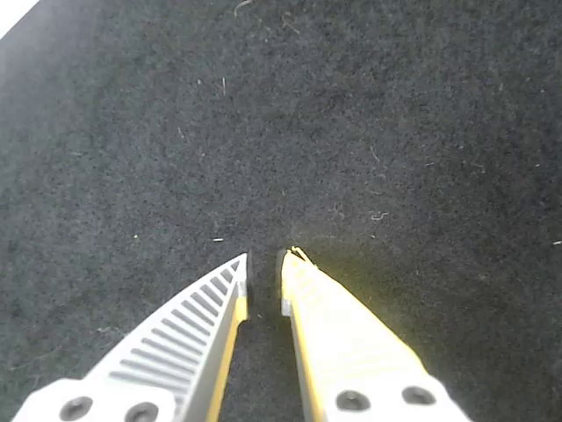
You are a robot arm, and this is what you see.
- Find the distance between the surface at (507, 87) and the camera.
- 0.131 m
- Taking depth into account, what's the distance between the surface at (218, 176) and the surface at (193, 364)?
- 0.064 m
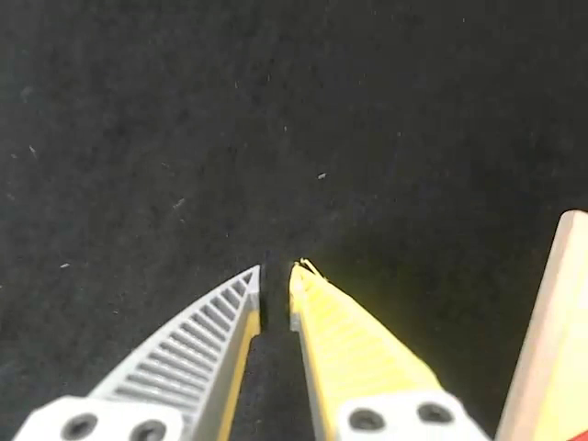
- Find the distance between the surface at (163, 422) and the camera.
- 0.070 m
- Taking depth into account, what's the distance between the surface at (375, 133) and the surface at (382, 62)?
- 0.033 m
